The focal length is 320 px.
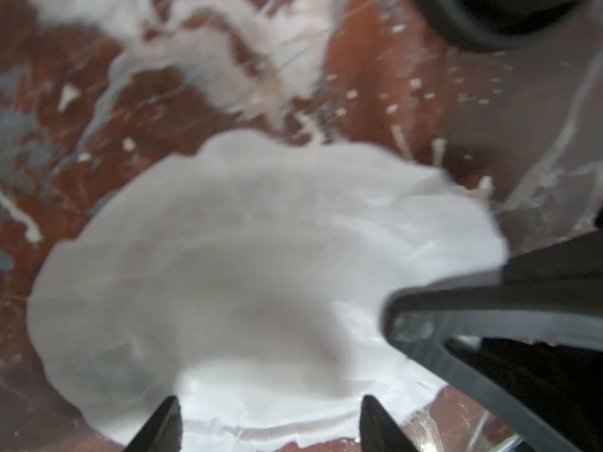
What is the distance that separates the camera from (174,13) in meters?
0.07

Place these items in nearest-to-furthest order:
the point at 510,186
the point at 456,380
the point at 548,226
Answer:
the point at 456,380 < the point at 510,186 < the point at 548,226

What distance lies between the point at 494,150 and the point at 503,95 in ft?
0.06

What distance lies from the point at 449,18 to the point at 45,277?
0.12 m

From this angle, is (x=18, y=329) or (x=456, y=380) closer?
(x=18, y=329)

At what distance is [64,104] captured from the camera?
60 mm

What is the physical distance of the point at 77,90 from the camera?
0.06 meters

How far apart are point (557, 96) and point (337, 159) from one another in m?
0.09

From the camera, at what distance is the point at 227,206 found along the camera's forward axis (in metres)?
0.08

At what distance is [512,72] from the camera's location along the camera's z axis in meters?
0.11

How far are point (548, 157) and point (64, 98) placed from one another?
0.542 ft

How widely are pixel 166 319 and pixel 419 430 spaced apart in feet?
0.50

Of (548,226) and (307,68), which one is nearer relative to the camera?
(307,68)

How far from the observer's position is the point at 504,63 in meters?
0.11

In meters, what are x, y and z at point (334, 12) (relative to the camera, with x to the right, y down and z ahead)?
(0.008, -0.049, 0.080)

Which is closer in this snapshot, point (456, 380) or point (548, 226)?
point (456, 380)

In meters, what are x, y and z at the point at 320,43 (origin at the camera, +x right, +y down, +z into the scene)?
(0.004, -0.042, 0.081)

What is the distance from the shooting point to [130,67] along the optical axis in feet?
0.21

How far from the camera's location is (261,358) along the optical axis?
0.10 meters

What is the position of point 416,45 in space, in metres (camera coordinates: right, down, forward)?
(0.031, -0.047, 0.094)

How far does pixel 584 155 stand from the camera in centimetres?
14.9

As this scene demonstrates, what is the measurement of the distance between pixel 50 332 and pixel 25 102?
0.168 ft

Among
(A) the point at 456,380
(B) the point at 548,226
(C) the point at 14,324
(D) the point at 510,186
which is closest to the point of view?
(C) the point at 14,324
